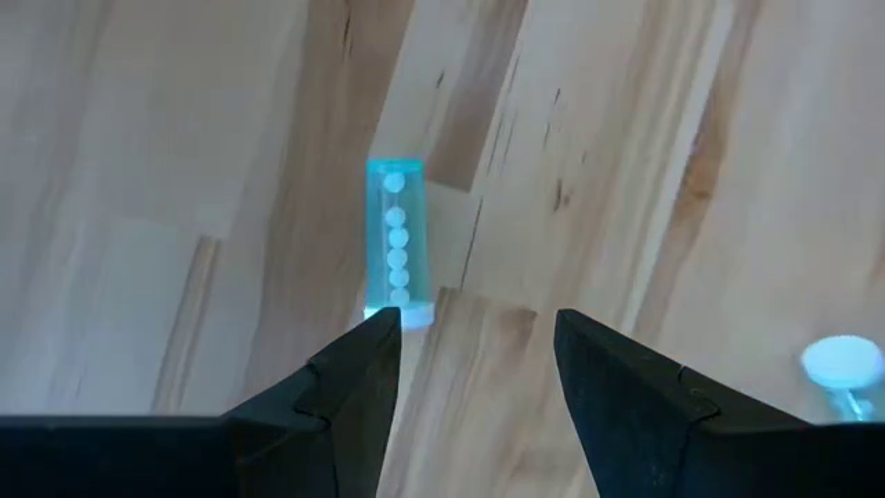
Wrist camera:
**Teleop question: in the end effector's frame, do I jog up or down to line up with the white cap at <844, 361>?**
down

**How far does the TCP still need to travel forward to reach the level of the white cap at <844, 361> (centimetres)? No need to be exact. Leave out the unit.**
8

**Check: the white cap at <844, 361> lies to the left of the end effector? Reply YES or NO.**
NO

